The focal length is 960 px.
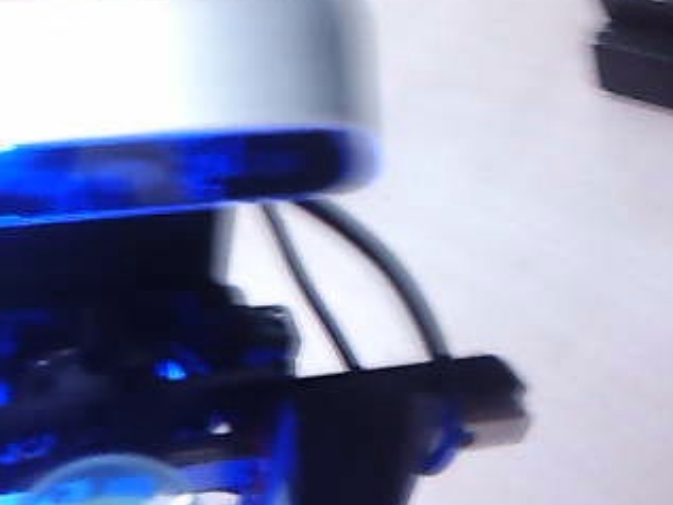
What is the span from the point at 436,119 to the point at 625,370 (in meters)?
0.152

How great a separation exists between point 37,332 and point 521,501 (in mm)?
213

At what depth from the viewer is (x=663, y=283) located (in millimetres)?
355

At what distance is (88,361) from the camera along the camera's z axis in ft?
0.512

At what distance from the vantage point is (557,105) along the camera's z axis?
422 millimetres

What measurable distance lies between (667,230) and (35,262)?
27.0cm

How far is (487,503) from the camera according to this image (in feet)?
1.099

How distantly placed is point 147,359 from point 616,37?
289mm

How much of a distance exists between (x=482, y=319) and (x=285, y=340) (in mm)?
214

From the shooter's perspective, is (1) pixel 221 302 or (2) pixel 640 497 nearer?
(1) pixel 221 302

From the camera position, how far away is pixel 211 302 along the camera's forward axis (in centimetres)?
17.2

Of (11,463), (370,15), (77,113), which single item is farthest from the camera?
(370,15)

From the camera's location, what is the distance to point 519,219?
39.5 cm

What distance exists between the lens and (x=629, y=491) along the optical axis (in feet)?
1.048

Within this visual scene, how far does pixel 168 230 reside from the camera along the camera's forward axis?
164mm

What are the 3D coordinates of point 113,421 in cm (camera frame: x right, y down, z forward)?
(-3.5, 2.6, 15.1)

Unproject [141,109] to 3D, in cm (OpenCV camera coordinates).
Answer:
(-2.3, -1.7, 11.4)

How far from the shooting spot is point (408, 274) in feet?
1.315

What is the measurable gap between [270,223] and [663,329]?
0.178 meters

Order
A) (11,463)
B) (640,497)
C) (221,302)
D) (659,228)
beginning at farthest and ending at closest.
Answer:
(659,228), (640,497), (221,302), (11,463)

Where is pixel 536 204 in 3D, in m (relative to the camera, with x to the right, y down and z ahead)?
(0.078, -0.020, 0.396)

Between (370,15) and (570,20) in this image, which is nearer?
(570,20)

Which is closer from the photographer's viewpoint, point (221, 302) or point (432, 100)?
point (221, 302)
